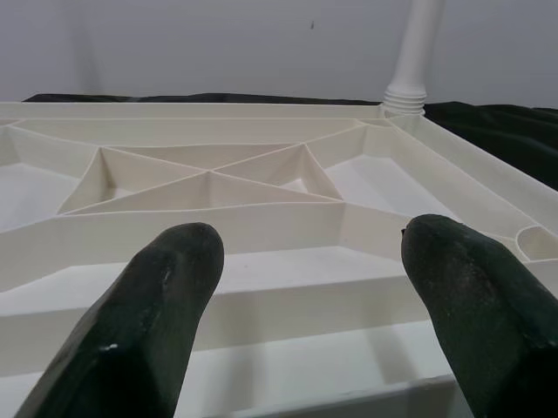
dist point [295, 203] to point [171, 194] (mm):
79
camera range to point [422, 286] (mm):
92
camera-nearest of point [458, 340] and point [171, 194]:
point [458, 340]
